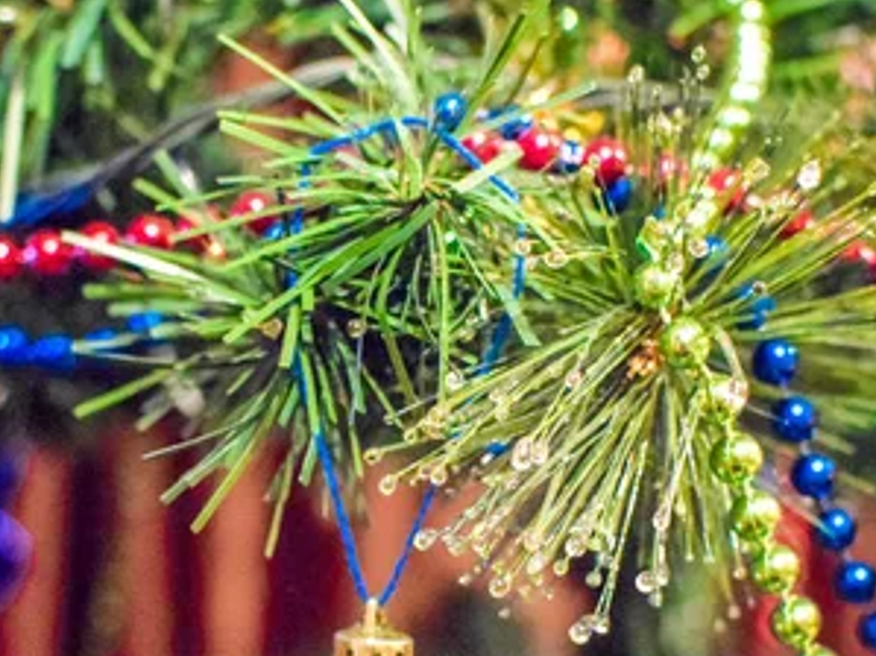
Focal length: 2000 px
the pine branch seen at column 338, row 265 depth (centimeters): 32.6
